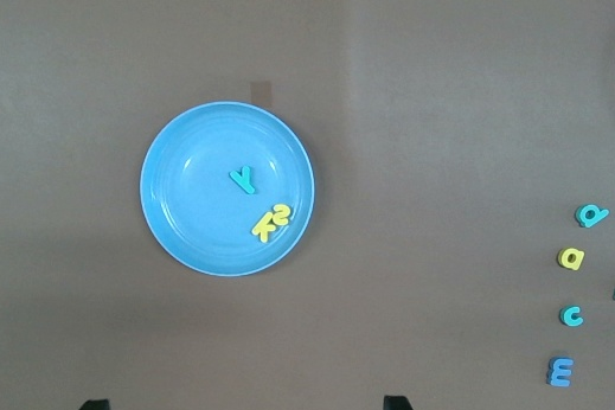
Q1. With the gripper opened to 10cm, will the blue plate fit between the fingers? Return a boolean.
A1. False

Q2. So how far away from us is the blue plate in this picture (centimeters)?
A2. 54.4

